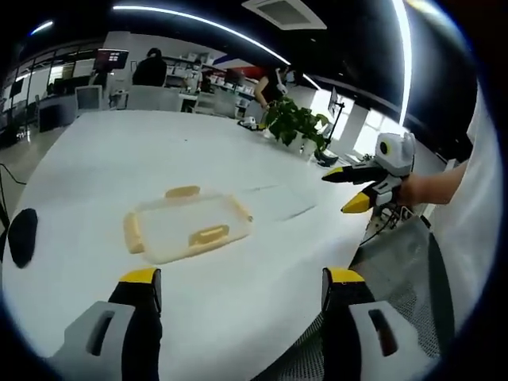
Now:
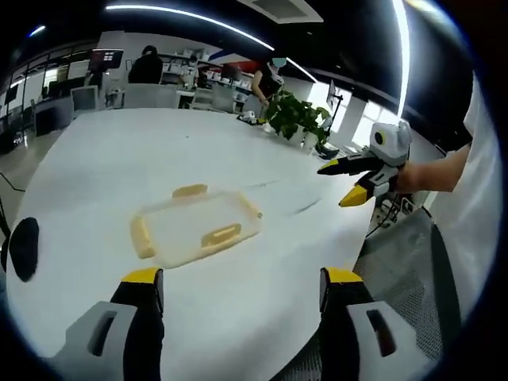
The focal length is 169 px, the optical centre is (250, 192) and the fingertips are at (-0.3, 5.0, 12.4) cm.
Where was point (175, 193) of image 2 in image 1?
[168, 193]
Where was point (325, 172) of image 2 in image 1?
[329, 179]
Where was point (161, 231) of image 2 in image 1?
[153, 228]
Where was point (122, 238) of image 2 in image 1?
[115, 233]
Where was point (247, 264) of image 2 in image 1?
[234, 265]
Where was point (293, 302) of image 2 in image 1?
[285, 306]
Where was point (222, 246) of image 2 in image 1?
[210, 246]
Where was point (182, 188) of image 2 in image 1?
[175, 189]
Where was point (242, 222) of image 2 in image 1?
[230, 224]
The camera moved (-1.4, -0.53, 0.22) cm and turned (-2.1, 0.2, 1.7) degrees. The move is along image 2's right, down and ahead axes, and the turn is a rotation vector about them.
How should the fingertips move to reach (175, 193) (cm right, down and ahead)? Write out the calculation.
In image 1: (168, 193)
Lens distortion: small
With the camera's turn undone = (168, 193) rotated by (2.1, -0.2, -1.7) degrees = (167, 189)
Parallax in x = 167 - 175 = -8 px, too small to triangulate
Depth ≈ 23.6 cm
Right of the camera ≈ -11.3 cm
Down from the camera ≈ 0.2 cm
Offset = (right, down, depth) - fingertips = (-11.3, 0.2, 23.6) - (-0.3, 5.0, 12.4) = (-11.0, -4.8, 11.2) cm
Would the fingertips close on that exact spot? no
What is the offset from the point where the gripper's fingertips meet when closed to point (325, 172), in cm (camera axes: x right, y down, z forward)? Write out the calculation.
In image 1: (329, 179)
Lens distortion: small
With the camera's turn undone = (329, 179) rotated by (2.1, -0.2, -1.7) degrees = (328, 170)
Parallax in x = 328 - 325 = 3 px, too small to triangulate
Depth ≈ 31.2 cm
Right of the camera ≈ 14.9 cm
Down from the camera ≈ -3.9 cm
Offset = (right, down, depth) - fingertips = (14.9, -3.9, 31.2) - (-0.3, 5.0, 12.4) = (15.2, -8.9, 18.8) cm
Would the fingertips close on that exact spot? no
